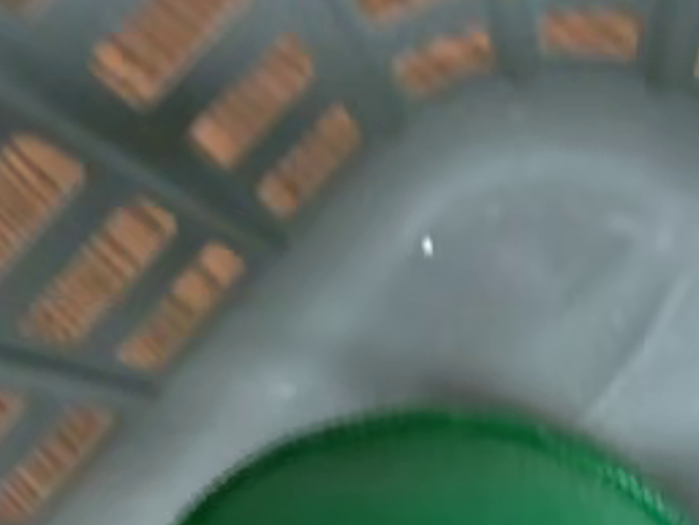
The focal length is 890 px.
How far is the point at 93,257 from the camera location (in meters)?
0.136

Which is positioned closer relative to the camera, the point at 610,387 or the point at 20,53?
the point at 20,53

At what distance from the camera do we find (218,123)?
0.444 ft

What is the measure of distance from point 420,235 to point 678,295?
5.1 cm

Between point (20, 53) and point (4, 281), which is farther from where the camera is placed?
point (4, 281)

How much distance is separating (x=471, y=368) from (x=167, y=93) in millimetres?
78

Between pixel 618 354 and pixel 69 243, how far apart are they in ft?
0.322

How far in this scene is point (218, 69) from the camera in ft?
0.420

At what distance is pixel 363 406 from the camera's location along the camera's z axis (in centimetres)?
17.2

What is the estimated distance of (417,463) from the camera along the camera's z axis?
8.5cm

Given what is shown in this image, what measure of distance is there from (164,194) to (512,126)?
0.068 metres

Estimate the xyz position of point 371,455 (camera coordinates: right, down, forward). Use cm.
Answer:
(0.2, 1.9, 8.7)

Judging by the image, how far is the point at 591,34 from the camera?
0.149 meters

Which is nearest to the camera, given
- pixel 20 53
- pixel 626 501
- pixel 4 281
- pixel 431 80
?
pixel 626 501

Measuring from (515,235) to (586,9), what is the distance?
4.6 cm

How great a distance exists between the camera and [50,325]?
13.8 cm

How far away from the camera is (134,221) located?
13.7 cm

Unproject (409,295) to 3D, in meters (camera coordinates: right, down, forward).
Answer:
(0.012, 0.007, 0.174)

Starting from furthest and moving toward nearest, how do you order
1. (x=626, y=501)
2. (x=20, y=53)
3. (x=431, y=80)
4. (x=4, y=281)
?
(x=431, y=80) > (x=4, y=281) > (x=20, y=53) > (x=626, y=501)

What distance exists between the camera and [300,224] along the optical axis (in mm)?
167

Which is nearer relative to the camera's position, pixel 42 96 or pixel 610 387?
pixel 42 96

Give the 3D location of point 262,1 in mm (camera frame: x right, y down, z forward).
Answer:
(-11, -34, 123)
